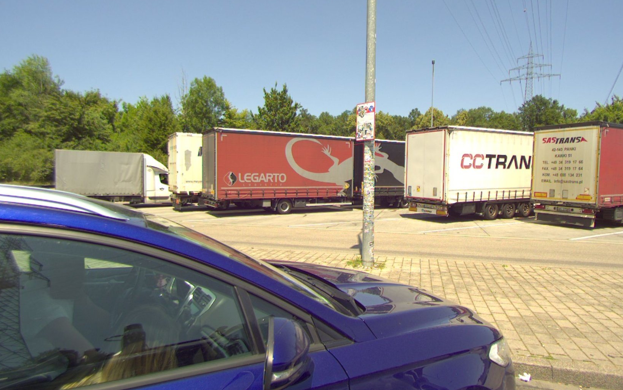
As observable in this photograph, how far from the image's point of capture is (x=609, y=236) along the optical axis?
477 inches

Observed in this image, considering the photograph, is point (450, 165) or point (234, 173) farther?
point (234, 173)

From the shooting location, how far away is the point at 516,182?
18152 mm

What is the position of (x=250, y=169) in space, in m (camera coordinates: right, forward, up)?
(-2.93, 18.22, 1.20)

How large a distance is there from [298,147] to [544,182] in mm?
11321

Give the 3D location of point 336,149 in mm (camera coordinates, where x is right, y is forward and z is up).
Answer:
(1391, 20545, 2406)

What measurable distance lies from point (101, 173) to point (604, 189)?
959 inches

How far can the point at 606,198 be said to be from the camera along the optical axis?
14.5m

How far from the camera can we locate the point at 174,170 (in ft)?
64.8

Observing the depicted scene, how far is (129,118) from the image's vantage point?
4157cm

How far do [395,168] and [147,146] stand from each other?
25.9 metres

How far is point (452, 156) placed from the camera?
15904mm

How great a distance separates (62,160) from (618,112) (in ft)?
152

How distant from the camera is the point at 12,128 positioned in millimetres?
45242

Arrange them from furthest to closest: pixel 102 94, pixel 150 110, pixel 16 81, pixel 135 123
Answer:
pixel 102 94, pixel 16 81, pixel 135 123, pixel 150 110

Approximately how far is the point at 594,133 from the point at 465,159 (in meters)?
4.69

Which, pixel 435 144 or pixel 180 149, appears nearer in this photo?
pixel 435 144

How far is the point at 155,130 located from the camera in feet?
121

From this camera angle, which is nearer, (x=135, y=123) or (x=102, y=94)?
(x=135, y=123)

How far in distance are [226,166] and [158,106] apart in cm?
2489

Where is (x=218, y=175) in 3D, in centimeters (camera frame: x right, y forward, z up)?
(-429, 1751, 89)

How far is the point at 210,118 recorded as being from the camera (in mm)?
40615

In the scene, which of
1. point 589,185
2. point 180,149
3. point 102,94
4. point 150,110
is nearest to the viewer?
point 589,185
